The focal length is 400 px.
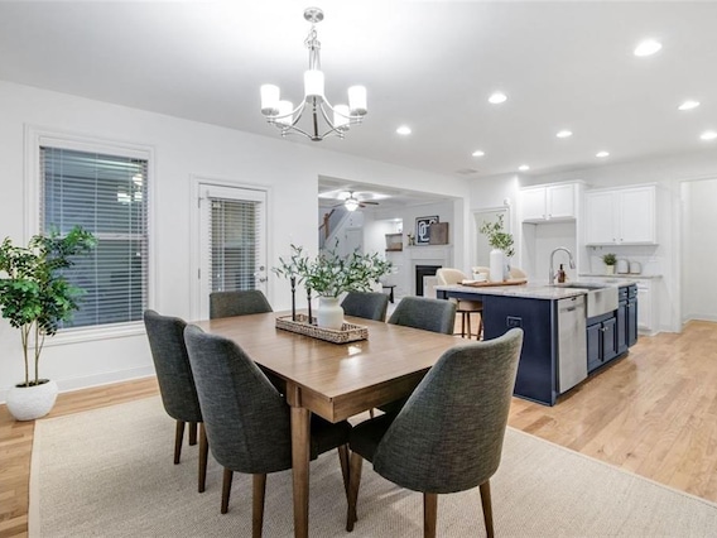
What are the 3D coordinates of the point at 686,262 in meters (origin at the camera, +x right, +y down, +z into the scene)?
(5.35, -0.11, 6.29)

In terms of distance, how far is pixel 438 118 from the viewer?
396 cm

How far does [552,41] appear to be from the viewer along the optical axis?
2.48 m

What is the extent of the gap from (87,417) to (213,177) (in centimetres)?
245

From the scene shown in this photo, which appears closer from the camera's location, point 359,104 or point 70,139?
point 359,104

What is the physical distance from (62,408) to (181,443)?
1558mm

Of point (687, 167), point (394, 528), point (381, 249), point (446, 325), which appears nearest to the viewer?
point (394, 528)

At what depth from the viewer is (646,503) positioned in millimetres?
1796

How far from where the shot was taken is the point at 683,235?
5.78 meters

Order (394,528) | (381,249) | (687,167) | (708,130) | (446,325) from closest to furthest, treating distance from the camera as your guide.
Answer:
(394,528), (446,325), (708,130), (687,167), (381,249)

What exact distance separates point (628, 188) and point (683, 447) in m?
4.41

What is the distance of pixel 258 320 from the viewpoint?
106 inches

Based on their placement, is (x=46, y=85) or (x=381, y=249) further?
(x=381, y=249)

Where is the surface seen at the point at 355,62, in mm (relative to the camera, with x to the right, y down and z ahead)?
(-19, -1448, 2787)

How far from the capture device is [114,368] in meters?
3.69

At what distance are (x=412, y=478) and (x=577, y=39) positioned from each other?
2721 millimetres

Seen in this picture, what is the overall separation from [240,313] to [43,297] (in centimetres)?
134

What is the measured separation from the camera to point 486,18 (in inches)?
88.4

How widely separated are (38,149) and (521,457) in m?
4.23

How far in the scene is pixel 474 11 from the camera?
2.19 metres

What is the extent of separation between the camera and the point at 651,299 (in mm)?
5402

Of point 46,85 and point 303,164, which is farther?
point 303,164

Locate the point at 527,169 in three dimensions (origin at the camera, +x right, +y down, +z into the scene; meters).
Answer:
(2.76, -1.62, 6.40)
